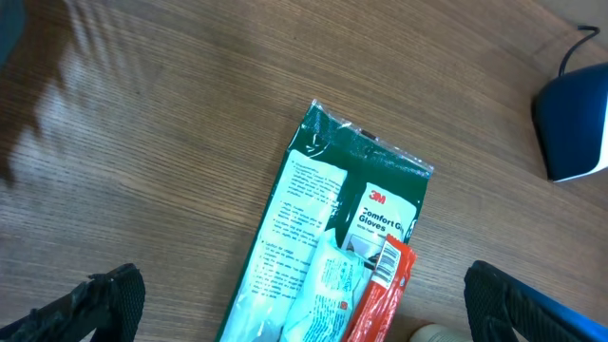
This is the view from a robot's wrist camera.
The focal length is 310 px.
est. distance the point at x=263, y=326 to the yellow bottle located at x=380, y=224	not found
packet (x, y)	x=327, y=248
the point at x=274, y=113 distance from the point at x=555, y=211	353 mm
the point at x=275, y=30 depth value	274 mm
